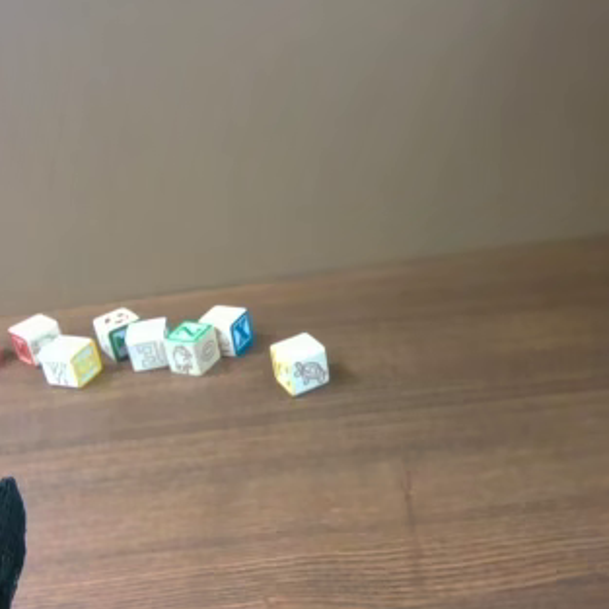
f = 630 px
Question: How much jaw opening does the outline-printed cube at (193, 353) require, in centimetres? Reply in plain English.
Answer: The physical width of the outline-printed cube at (193, 353) comes out to 4.0 centimetres.

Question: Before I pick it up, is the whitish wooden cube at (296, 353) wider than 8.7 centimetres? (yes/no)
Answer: no

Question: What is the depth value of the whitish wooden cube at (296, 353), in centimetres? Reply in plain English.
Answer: Seen from the camera, the whitish wooden cube at (296, 353) lies at a depth of 45.0 centimetres.

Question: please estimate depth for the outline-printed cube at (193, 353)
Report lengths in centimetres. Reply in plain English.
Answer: The camera depth at the outline-printed cube at (193, 353) is 48.3 centimetres.

